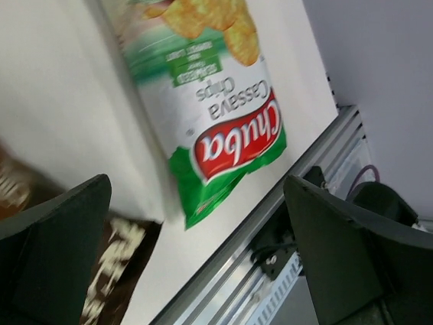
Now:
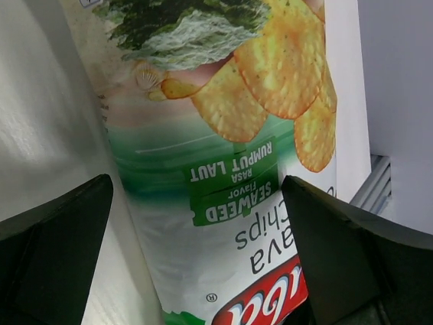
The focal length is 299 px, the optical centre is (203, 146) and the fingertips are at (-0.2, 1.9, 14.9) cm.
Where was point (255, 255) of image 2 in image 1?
[211, 107]
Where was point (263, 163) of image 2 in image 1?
[207, 52]
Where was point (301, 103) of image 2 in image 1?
[225, 22]
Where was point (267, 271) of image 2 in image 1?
[222, 120]
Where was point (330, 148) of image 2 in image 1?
[254, 53]
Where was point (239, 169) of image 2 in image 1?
[192, 52]
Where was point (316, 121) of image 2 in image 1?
[238, 34]
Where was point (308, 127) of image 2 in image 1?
[234, 37]
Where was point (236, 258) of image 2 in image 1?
[199, 106]
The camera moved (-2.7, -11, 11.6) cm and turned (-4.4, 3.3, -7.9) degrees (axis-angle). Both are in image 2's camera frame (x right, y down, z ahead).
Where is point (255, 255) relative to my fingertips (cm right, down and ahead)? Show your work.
Match in image 1: (211, 107)
Lens distortion: small
Corrected for the turn = (211, 107) rotated by (4.4, -3.3, 7.9) degrees = (201, 84)
Parallax in y = 84 - 255 = -171 px
Pixels from centre = 84 - 146 = -62 px
Depth = (focal length · move down - pixels from centre · move ahead) / parallax = (299 · (-11) - (-62) · 11.6) / (-171) = (-3289 - (-719.2)) / (-171) = -2569.8 / (-171) = 15.0 cm
Right of the camera = (x - centre x) · depth / focal length = (255 - 203) · 15.0 / 299 = 2.6 cm
Down from the camera = (y - centre y) · depth / focal length = (255 - 146) · 15.0 / 299 = 5.5 cm
Offset = (right, down, depth) - fingertips = (2.6, 5.5, 15.0) - (-0.2, 1.9, 14.9) = (2.8, 3.6, 0.1) cm
Between the fingers? no
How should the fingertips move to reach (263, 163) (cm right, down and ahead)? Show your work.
Match in image 1: (207, 52)
Lens distortion: small
Corrected for the turn = (207, 52) rotated by (4.4, -3.3, 7.9) degrees = (205, 26)
Parallax in y = 26 - 163 = -137 px
Pixels from centre = 26 - 146 = -120 px
Depth = (focal length · move down - pixels from centre · move ahead) / parallax = (299 · (-11) - (-120) · 11.6) / (-137) = (-3289 - (-1392)) / (-137) = -1897 / (-137) = 13.8 cm
Right of the camera = (x - centre x) · depth / focal length = (263 - 203) · 13.8 / 299 = 2.8 cm
Down from the camera = (y - centre y) · depth / focal length = (163 - 146) · 13.8 / 299 = 0.8 cm
Offset = (right, down, depth) - fingertips = (2.8, 0.8, 13.8) - (-0.2, 1.9, 14.9) = (3.0, -1.1, -1.1) cm
Between the fingers? maybe
